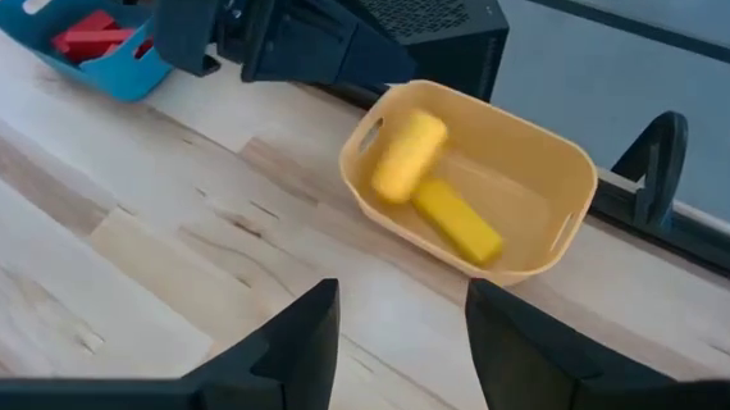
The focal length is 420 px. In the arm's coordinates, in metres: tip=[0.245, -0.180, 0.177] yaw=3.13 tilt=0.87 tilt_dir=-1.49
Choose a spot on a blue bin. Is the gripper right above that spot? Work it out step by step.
Blue bin: pixel (117, 72)
Where the gripper would land: (409, 391)
Error right in the image ≈ -0.243 m
Error up in the image ≈ 0.262 m
Image right, in the arm's axes = (cos(yaw), sin(yaw)) = (cos(3.13), sin(3.13)) = (-1.000, 0.012)
Image up, in the arm's axes = (-sin(yaw), cos(yaw)) = (-0.012, -1.000)
Move = error right × image right + error up × image up = -0.243 × (-1.000, 0.012) + 0.262 × (-0.012, -1.000) = (0.240, -0.265) m
New position = tip + move = (0.245, -0.180) + (0.240, -0.265) = (0.485, -0.445) m
Length of the move = √(0.240² + (-0.265)²) = 0.358 m
Lined up (within 0.02 m)? 0.358 ≥ 0.02, so no
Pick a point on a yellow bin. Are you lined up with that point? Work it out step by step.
Yellow bin: pixel (564, 186)
Where the gripper would land: (409, 391)
Error right in the image ≈ 0.114 m
Error up in the image ≈ 0.125 m
Image right, in the arm's axes = (cos(yaw), sin(yaw)) = (cos(3.13), sin(3.13)) = (-1.000, 0.012)
Image up, in the arm's axes = (-sin(yaw), cos(yaw)) = (-0.012, -1.000)
Move = error right × image right + error up × image up = 0.114 × (-1.000, 0.012) + 0.125 × (-0.012, -1.000) = (-0.116, -0.124) m
New position = tip + move = (0.245, -0.180) + (-0.116, -0.124) = (0.129, -0.304) m
Length of the move = √((-0.116)² + (-0.124)²) = 0.170 m
Lined up (within 0.02 m)? 0.170 ≥ 0.02, so no
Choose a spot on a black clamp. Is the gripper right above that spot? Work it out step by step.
Black clamp: pixel (657, 160)
Where the gripper would land: (409, 391)
Error right in the image ≈ 0.185 m
Error up in the image ≈ 0.147 m
Image right, in the arm's axes = (cos(yaw), sin(yaw)) = (cos(3.13), sin(3.13)) = (-1.000, 0.012)
Image up, in the arm's axes = (-sin(yaw), cos(yaw)) = (-0.012, -1.000)
Move = error right × image right + error up × image up = 0.185 × (-1.000, 0.012) + 0.147 × (-0.012, -1.000) = (-0.187, -0.145) m
New position = tip + move = (0.245, -0.180) + (-0.187, -0.145) = (0.058, -0.325) m
Length of the move = √((-0.187)² + (-0.145)²) = 0.237 m
Lined up (within 0.02 m)? 0.237 ≥ 0.02, so no
